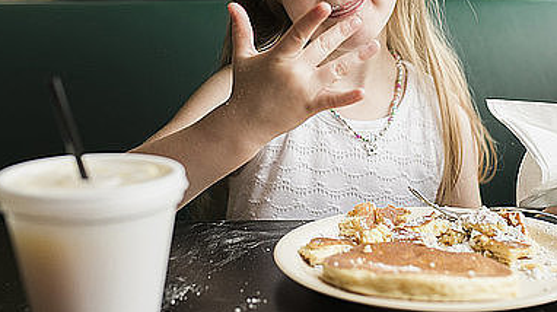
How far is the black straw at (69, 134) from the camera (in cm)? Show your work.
Edge pixels: (53, 75), (83, 180)
Real size ~ 6.5 cm
Size in pixels = sqrt((83 - 53)**2 + (180 - 75)**2) = 109 px
Focal length ~ 840 px
Depth = focal length * real size / size in pixels = 840 * 6.5 / 109 = 50.1 cm
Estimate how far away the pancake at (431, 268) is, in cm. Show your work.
Edge pixels: (321, 265), (518, 281)
Real size ~ 15.0 cm
Size in pixels = sqrt((518 - 321)**2 + (281 - 265)**2) = 198 px
Depth = focal length * real size / size in pixels = 840 * 15.0 / 198 = 63.6 cm
